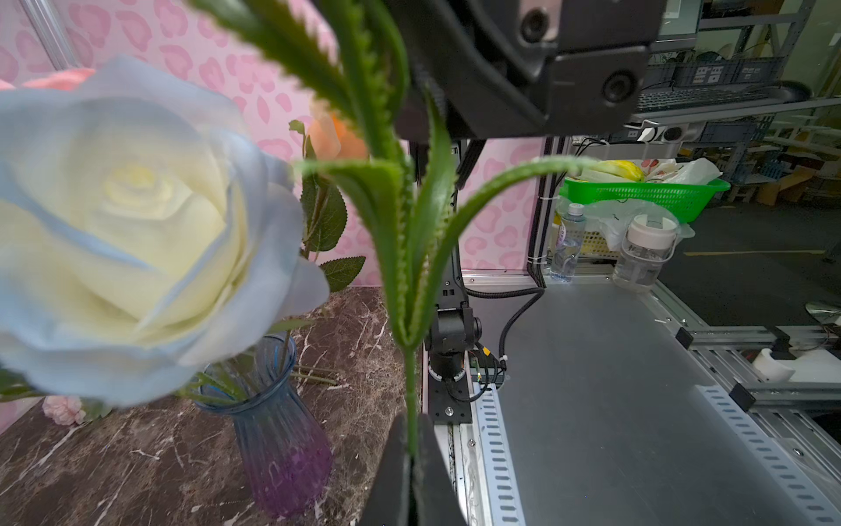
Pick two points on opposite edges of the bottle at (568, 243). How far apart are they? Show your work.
Physical span: about 18.6 cm
Edge pixels: (560, 280), (577, 203)
Span in the image = sqrt((577 - 560)^2 + (280 - 203)^2) = 79 px
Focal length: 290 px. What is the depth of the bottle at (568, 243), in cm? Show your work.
Distance from the camera = focal length * physical span / span in the image = 290 * 18.6 / 79 = 68.3 cm
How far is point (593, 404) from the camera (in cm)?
48.4
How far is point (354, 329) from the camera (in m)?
0.66
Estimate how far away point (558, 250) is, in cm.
73.1
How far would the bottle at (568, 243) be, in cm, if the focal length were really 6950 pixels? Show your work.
Distance from the camera = focal length * physical span / span in the image = 6950 * 18.6 / 79 = 1636.3 cm
